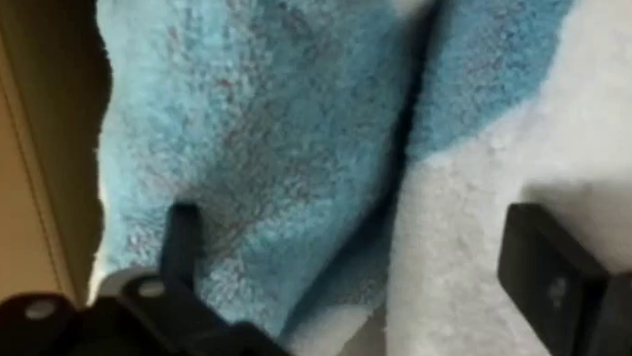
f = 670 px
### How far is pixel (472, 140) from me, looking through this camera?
0.174 metres.

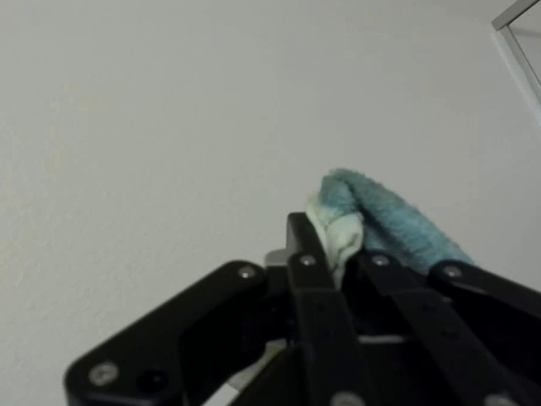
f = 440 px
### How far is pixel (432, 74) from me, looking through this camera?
0.912 metres.

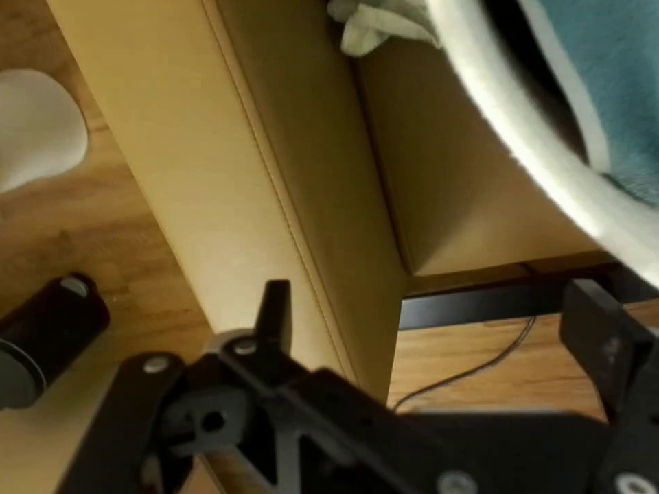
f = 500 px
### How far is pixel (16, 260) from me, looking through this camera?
1.371 metres.

